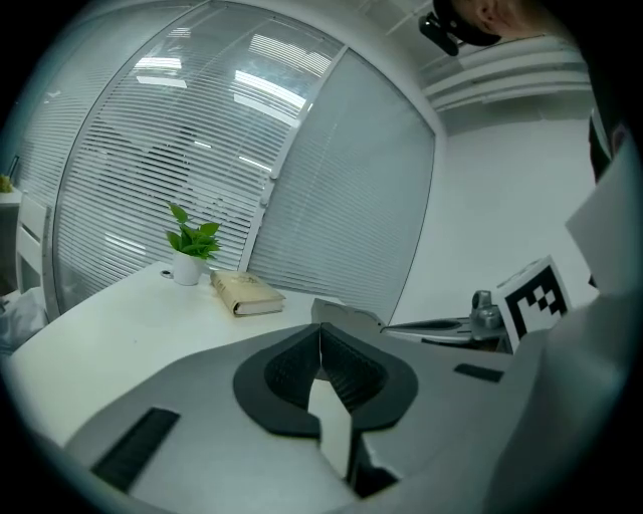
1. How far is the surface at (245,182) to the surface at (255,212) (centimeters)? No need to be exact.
12cm
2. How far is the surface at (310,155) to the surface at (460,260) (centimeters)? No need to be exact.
117cm
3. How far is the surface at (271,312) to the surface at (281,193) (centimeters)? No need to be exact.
45cm
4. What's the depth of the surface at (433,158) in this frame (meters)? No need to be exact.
1.04m
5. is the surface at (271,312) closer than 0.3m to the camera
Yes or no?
no
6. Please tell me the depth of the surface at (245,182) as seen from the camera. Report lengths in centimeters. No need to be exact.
50cm
